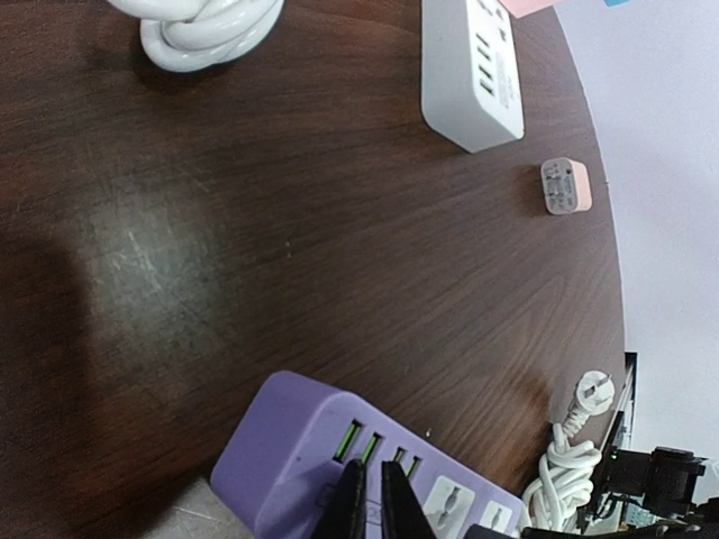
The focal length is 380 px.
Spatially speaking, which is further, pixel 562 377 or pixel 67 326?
pixel 562 377

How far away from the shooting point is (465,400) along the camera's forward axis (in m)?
0.184

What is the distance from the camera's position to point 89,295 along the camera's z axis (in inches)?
3.11

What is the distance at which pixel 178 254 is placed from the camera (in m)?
0.096

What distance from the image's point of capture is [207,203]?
0.335ft

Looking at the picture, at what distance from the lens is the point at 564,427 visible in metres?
0.261

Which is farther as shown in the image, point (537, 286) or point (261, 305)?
point (537, 286)

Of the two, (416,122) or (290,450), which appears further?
(416,122)

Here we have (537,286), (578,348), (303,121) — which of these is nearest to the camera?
(303,121)

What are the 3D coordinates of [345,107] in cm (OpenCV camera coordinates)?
(-0.9, -6.8, 13.8)

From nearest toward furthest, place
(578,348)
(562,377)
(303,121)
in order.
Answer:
1. (303,121)
2. (562,377)
3. (578,348)

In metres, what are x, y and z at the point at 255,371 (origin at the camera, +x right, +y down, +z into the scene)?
(-0.035, 0.028, 0.111)

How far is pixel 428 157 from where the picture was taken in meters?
0.170

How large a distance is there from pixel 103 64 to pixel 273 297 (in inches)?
3.55

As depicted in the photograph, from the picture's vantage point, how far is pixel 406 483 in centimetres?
7.9

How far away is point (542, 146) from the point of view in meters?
0.272

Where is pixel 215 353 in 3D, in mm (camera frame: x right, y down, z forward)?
(-45, 21, 102)

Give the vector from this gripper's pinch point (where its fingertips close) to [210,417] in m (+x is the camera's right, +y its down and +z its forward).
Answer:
(-0.048, -0.013, 0.007)

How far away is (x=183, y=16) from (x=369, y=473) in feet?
0.436

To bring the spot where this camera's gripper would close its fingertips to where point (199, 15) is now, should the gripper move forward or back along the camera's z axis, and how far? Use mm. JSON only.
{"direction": "back", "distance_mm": 22}

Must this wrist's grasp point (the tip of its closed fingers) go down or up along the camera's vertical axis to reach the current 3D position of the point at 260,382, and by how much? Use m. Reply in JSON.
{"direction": "up", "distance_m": 0.021}

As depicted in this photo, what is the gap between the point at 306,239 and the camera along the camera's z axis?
0.410 feet

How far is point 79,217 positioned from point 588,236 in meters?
0.406

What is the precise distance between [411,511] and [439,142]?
161 mm

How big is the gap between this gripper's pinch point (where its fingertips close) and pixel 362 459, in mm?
6

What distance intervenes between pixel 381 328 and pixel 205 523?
0.314ft

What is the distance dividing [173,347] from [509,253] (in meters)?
0.190
